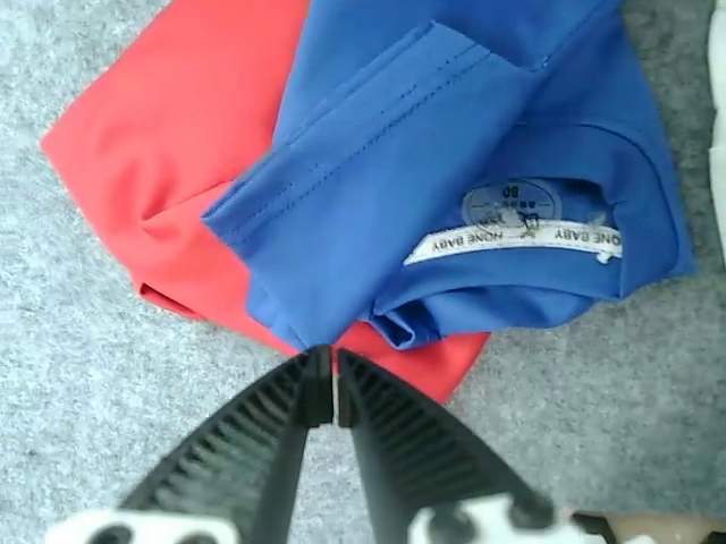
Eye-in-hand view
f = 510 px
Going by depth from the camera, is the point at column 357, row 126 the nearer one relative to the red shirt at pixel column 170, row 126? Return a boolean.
true

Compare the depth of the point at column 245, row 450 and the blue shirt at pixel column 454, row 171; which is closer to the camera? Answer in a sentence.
Checking the point at column 245, row 450 against the blue shirt at pixel column 454, row 171, the one with less depth is the point at column 245, row 450.

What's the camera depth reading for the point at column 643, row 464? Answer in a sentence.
Measured from the camera, the point at column 643, row 464 is 214 mm away.

